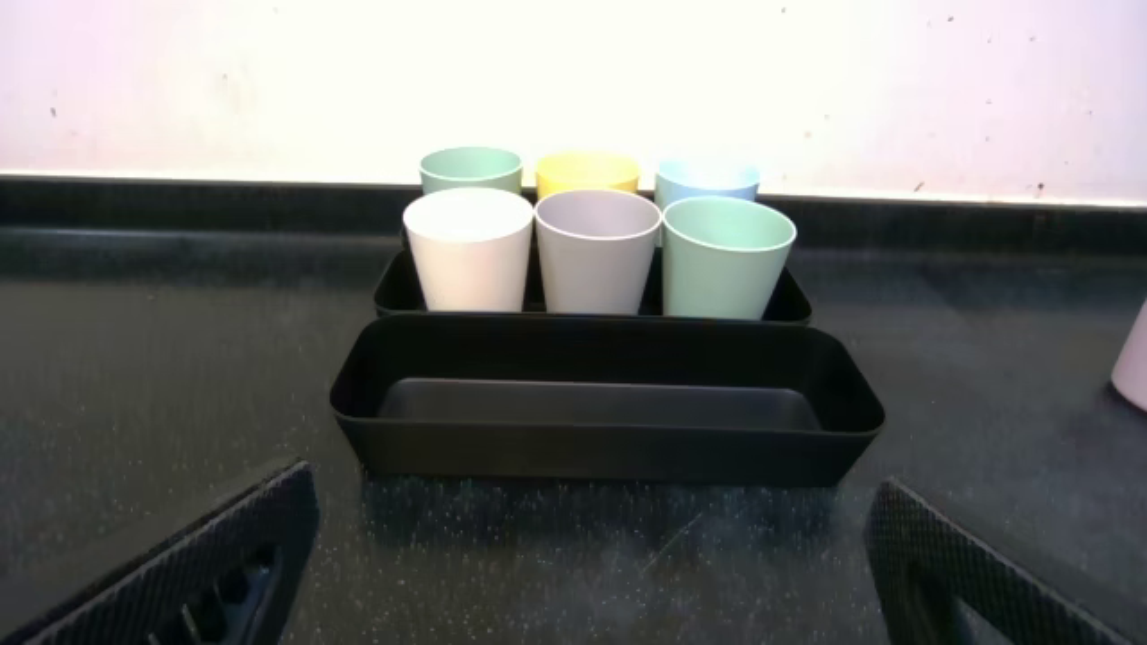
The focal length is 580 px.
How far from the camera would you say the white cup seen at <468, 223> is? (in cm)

36.0 centimeters.

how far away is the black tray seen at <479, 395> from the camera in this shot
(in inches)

13.3 inches.

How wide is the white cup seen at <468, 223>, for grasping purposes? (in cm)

6.6 centimeters.

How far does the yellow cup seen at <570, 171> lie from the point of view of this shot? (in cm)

45.6 centimeters.

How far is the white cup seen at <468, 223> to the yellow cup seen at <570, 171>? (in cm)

13.0 centimeters.

